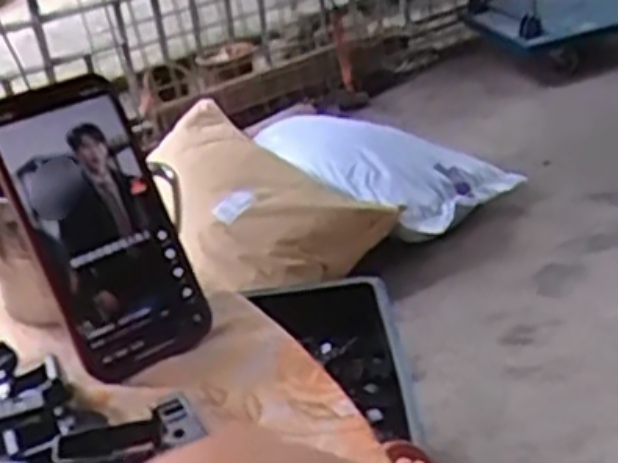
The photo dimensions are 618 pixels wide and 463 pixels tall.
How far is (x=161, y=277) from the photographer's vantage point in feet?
1.559

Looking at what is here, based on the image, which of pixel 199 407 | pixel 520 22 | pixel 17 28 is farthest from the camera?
pixel 17 28

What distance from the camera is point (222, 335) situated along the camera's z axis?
0.479 m

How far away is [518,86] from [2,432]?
1.219 metres

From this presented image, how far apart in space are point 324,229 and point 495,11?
42.3 cm

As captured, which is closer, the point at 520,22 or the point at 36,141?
the point at 36,141

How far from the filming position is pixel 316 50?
5.356 ft

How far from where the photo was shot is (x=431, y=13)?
1.477 meters

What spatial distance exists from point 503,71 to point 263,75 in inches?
18.31

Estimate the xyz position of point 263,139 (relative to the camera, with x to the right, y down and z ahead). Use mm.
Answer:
(-82, -166, 1590)

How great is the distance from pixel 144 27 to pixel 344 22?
410 mm

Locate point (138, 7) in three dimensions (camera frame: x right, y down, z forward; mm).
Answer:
(-330, -434, 1695)

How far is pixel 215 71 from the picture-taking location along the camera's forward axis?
1.748 m

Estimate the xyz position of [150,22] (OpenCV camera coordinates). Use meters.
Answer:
(-0.309, -0.409, 1.715)

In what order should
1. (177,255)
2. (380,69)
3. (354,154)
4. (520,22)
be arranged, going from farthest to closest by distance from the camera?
(380,69) → (354,154) → (520,22) → (177,255)

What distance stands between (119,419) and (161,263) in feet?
0.286

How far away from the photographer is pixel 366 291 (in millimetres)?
1120

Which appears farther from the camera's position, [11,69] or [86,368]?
[11,69]

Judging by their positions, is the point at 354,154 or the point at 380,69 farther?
the point at 380,69

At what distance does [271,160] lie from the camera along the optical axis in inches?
60.55

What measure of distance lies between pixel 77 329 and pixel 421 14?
1.173 m

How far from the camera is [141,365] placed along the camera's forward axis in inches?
18.40

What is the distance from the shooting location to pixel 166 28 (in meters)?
1.735
